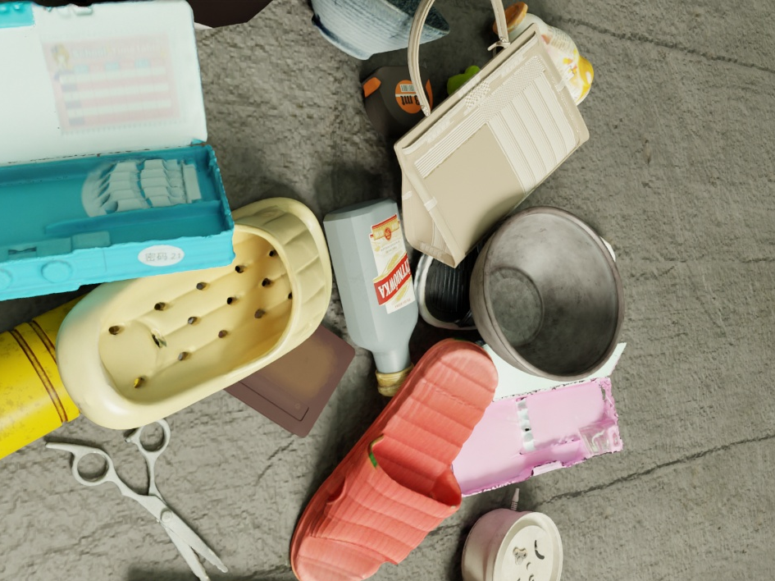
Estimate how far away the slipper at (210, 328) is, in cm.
50.2
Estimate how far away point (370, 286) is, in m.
0.606
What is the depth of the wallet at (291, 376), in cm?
60.1
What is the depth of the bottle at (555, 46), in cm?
71.1
